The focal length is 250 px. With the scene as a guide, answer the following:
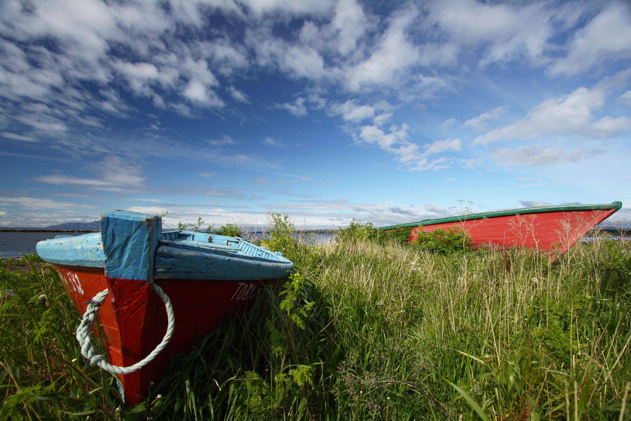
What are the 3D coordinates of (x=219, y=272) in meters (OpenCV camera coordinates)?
(-0.84, 0.54, 2.17)

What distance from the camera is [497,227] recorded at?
28.6 feet

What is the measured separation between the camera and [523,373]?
2.02 m

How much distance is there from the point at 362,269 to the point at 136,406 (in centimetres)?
327

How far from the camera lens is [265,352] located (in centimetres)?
272

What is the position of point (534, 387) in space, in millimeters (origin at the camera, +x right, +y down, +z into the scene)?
(1679, 1354, 1911)

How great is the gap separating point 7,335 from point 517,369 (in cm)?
448

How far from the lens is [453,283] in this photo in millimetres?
4070

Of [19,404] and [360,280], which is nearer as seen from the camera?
[19,404]

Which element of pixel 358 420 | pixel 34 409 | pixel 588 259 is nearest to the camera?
pixel 34 409

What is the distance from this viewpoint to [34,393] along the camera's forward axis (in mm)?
1505

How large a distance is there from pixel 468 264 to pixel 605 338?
3268mm

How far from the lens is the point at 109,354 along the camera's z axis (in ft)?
6.84

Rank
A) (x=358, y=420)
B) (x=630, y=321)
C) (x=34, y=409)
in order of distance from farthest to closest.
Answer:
(x=630, y=321) → (x=358, y=420) → (x=34, y=409)

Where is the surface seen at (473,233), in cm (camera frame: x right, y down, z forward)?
(595, 86, 941)

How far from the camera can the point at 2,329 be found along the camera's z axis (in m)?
2.14

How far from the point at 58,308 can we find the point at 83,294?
112 cm

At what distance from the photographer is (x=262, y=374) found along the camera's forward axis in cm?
271

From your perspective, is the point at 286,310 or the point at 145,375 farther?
the point at 286,310

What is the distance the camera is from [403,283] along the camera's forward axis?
4535mm

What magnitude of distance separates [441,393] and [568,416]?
109 centimetres

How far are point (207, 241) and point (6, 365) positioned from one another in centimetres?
408

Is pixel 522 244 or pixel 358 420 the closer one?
pixel 358 420
